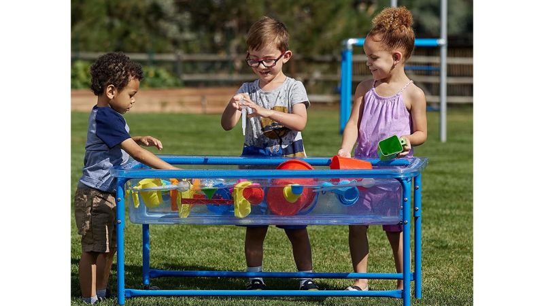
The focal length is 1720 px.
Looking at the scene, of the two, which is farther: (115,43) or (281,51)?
(115,43)

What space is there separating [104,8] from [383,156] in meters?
36.7

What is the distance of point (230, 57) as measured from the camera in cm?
4887

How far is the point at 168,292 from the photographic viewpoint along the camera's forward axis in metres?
7.84

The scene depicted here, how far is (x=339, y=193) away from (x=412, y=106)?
154 cm

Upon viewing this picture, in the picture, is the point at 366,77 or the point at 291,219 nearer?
the point at 291,219

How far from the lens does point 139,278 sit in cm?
1027

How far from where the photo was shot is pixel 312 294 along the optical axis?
7.89 metres

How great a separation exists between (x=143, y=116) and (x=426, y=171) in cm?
1706

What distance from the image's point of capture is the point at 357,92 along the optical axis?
960 cm

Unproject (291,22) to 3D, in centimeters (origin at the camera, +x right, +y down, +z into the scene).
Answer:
(53, -355, 4669)

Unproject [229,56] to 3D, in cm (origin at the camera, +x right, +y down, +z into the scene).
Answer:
(-121, -276, 4894)

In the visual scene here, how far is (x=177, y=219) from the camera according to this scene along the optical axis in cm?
801

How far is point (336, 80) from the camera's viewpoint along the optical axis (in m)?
47.7

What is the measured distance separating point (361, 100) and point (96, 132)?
1.64 metres

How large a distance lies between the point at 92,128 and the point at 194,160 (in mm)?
868

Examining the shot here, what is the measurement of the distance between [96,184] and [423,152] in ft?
53.1

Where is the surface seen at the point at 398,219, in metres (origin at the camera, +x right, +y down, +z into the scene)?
(0.59, 0.31, 7.96)

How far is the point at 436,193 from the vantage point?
17016mm

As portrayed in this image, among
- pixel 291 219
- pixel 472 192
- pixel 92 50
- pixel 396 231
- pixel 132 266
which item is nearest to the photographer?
pixel 291 219

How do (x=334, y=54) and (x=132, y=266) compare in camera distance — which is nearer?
(x=132, y=266)

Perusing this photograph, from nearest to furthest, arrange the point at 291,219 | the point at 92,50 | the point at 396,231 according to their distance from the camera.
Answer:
1. the point at 291,219
2. the point at 396,231
3. the point at 92,50

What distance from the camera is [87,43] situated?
148ft
